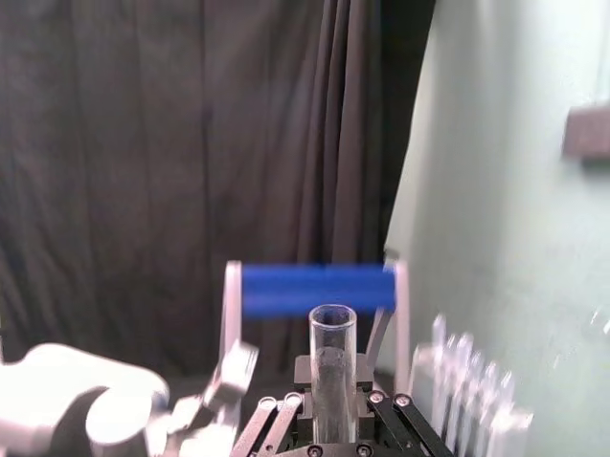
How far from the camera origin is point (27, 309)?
1125 mm

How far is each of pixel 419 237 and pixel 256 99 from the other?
67.9 centimetres

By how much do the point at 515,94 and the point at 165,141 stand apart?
36.45 inches

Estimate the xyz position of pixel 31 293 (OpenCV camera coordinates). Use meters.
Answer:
(-0.818, 0.193, 1.121)

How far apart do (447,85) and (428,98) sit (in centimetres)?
10.1

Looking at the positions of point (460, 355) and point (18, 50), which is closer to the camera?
point (460, 355)

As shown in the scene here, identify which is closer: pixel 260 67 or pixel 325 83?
pixel 325 83

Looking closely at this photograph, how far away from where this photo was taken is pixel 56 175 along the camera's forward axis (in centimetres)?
109.2

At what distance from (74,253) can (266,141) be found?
2.197 feet

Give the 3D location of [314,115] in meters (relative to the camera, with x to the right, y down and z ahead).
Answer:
(0.026, -0.301, 1.005)

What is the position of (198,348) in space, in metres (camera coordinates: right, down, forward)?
(-0.349, 0.395, 1.232)

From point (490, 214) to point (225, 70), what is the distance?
82.3 cm

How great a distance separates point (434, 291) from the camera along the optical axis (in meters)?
1.165

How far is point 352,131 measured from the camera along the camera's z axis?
33.91 inches

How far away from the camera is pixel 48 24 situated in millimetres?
1026

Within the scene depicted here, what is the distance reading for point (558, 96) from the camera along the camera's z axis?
2.417ft

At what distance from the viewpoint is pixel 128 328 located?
1.193m

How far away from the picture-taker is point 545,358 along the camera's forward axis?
0.765 meters

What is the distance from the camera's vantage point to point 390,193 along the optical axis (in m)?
1.128

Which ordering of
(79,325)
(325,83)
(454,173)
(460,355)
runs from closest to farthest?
(460,355) < (325,83) < (454,173) < (79,325)

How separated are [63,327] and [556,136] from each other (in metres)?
1.396

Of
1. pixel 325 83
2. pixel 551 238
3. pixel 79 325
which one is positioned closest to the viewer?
pixel 551 238

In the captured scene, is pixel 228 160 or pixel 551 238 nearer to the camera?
pixel 551 238
